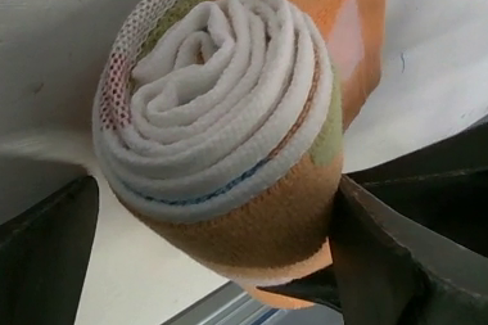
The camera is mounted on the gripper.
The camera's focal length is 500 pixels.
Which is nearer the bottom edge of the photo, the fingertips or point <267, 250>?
Point <267, 250> is closer to the bottom edge than the fingertips.

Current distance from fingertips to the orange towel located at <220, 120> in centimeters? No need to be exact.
5 centimeters in a straight line.

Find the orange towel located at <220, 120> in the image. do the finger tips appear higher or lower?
In the image, the finger tips appear lower than the orange towel located at <220, 120>.

